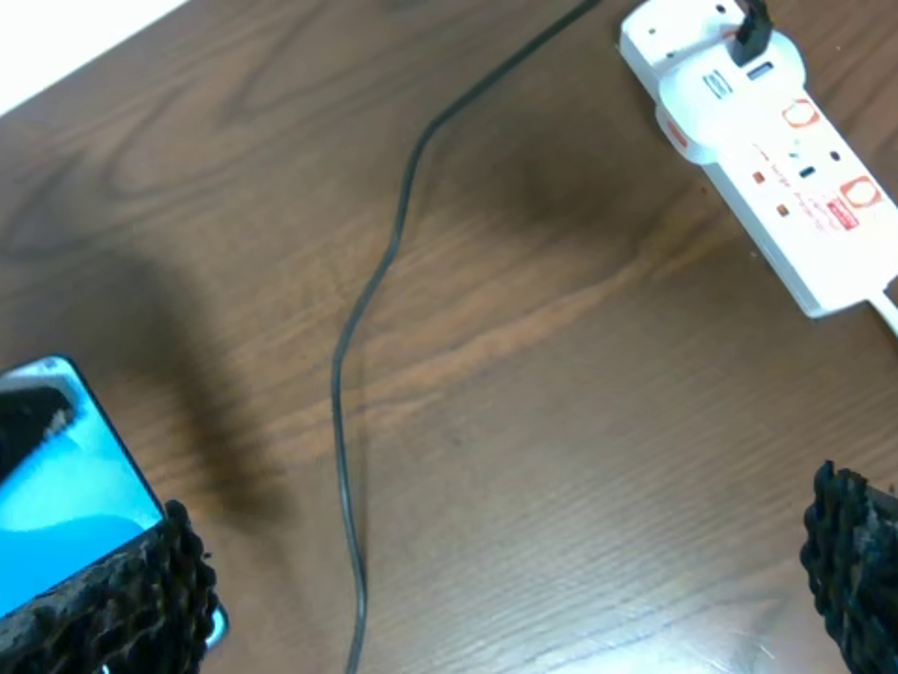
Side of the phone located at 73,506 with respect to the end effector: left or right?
Easy: left.
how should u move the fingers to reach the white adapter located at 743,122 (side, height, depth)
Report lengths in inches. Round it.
That's 5 inches to the right, 2 inches up and 10 inches forward.
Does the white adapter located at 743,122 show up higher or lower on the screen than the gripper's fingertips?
In the shot, the white adapter located at 743,122 appears higher than the gripper's fingertips.
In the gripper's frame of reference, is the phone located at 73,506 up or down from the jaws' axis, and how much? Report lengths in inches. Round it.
For the arm to point straight at the phone located at 73,506, its up/down shift in the gripper's own frame is 4 inches down.
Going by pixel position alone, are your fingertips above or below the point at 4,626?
In the image, the fingertips are above the point at 4,626.
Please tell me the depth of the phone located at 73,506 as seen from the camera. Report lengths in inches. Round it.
The depth is 10 inches.
